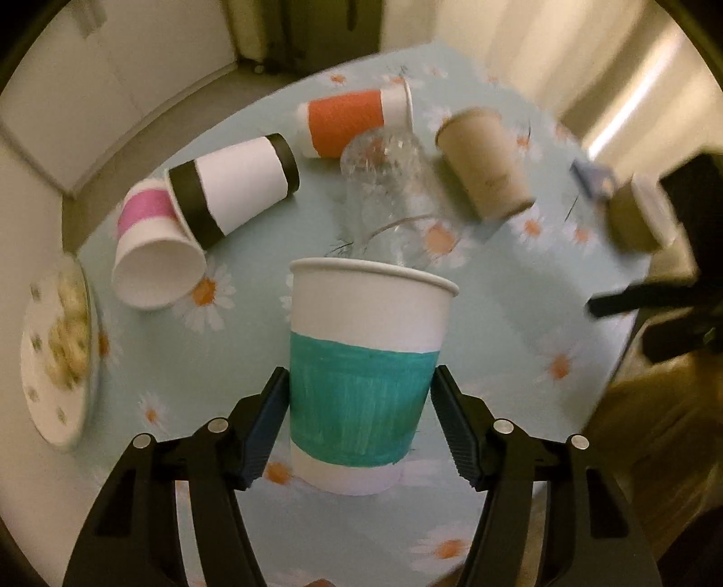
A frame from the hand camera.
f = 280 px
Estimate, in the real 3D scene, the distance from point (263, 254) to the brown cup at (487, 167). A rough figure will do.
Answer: 189 mm.
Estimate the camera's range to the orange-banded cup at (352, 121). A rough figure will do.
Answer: 180 mm.
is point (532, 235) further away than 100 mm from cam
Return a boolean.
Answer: True
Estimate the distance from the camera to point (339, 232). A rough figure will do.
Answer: 216 mm.
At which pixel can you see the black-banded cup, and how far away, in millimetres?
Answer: (235, 188), 166 mm
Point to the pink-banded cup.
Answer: (148, 253)
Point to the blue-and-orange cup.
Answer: There isn't a blue-and-orange cup in this view.
